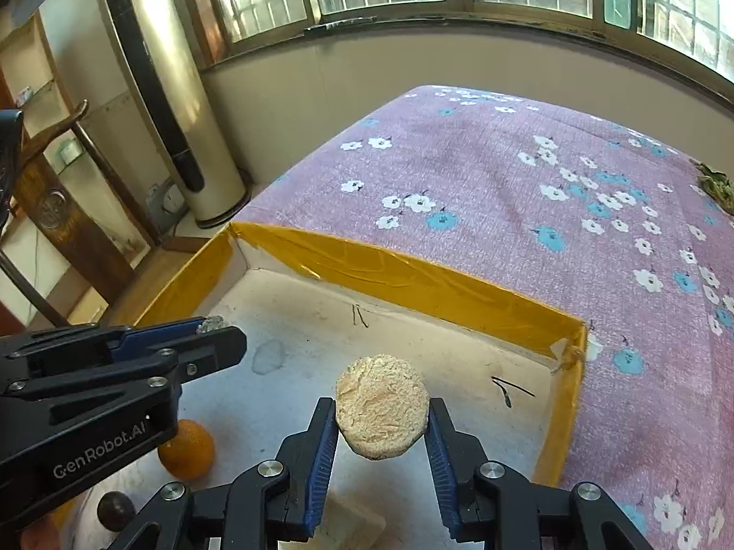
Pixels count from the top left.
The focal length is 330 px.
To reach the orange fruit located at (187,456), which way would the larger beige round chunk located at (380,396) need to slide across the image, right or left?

Left

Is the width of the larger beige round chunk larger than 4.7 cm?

No

